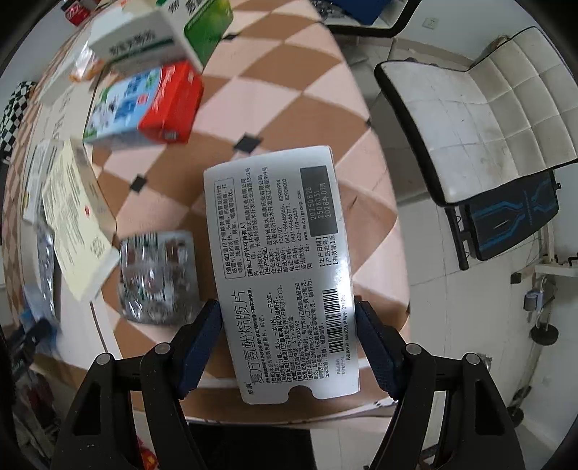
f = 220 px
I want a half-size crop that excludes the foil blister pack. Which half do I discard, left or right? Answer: left
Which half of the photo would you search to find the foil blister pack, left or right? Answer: left
